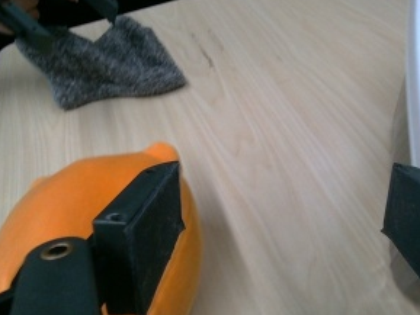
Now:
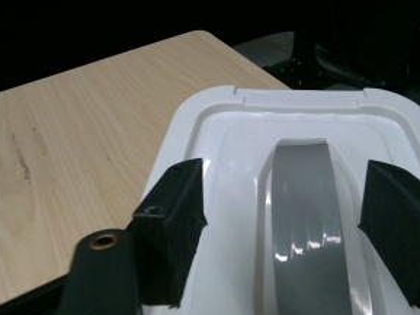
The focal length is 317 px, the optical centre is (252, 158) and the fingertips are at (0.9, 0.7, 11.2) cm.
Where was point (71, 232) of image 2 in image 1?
[257, 109]
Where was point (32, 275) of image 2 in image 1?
[233, 134]
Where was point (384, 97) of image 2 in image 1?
out of view
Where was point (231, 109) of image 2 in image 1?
out of view
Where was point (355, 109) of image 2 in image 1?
out of view
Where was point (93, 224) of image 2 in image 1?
[276, 105]
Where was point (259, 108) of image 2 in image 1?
out of view
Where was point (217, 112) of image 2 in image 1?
out of view
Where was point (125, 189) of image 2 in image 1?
[298, 82]
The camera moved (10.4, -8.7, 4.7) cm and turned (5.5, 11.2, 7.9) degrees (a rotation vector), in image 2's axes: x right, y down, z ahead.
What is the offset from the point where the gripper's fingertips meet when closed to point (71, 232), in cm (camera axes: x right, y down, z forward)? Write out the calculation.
Match in image 1: (257, 109)
Lens distortion: small
Corrected for the turn = (257, 109) rotated by (-5.5, -11.2, -7.9) degrees = (190, 143)
Shift in x = 190 - 71 = 119 px
Pixels from centre = 190 - 252 = -62 px
Depth = (focal length * move right - pixels from centre * move ahead) / shift = (317 * 10.4 - (-62) * 4.7) / 119 = (3296.8 - (-291.4)) / 119 = 3588.2 / 119 = 30.2 cm
Right of the camera ≈ -17.4 cm
Down from the camera ≈ 7.2 cm
Offset = (right, down, depth) - fingertips = (-17.4, 7.2, 30.2) - (0.9, 0.7, 11.2) = (-18.3, 6.5, 19.0) cm
Between the fingers? no
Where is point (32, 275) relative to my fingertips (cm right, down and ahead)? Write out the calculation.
Match in image 1: (233, 134)
Lens distortion: small
Corrected for the turn = (233, 134) rotated by (-5.5, -11.2, -7.9) degrees = (168, 171)
Shift in x = 168 - 32 = 136 px
Pixels from centre = 168 - 252 = -84 px
Depth = (focal length * move right - pixels from centre * move ahead) / shift = (317 * 10.4 - (-84) * 4.7) / 136 = (3296.8 - (-394.8)) / 136 = 3691.6 / 136 = 27.1 cm
Right of the camera ≈ -19.0 cm
Down from the camera ≈ 10.2 cm
Offset = (right, down, depth) - fingertips = (-19.0, 10.2, 27.1) - (0.9, 0.7, 11.2) = (-19.9, 9.5, 15.9) cm
Between the fingers? no
